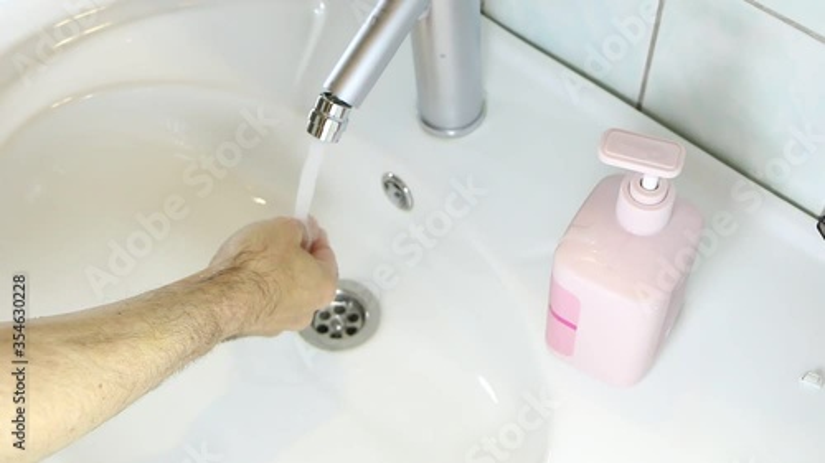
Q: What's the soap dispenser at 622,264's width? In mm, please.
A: 76 mm
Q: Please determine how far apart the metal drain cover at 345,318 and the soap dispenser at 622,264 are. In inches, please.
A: 13.0 in
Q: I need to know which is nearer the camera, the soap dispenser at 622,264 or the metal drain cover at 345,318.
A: The soap dispenser
